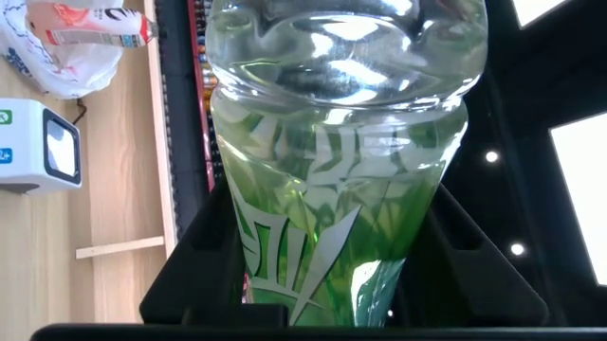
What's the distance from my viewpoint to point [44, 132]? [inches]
15 inches
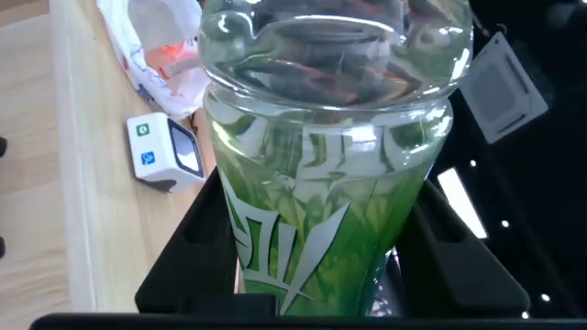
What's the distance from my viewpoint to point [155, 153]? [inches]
16 inches
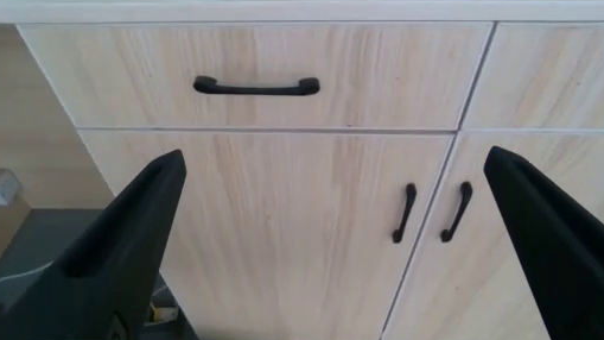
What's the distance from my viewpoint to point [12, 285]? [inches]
47 inches
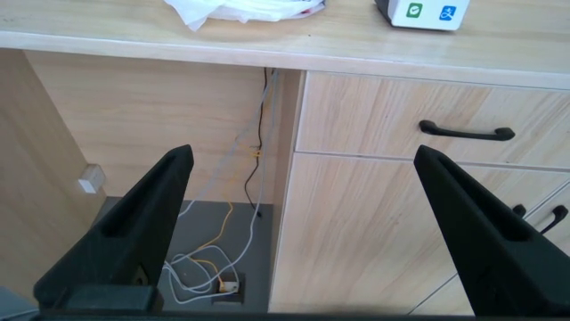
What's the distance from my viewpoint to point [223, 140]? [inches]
41 inches
